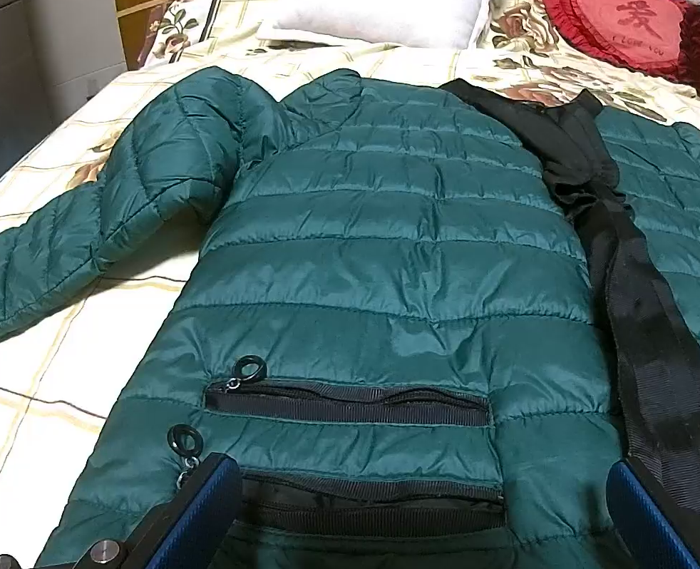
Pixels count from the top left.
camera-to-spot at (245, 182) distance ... 0.260 metres
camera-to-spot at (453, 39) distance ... 0.704 metres
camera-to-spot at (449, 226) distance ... 0.217 metres
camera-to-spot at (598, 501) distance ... 0.109 metres
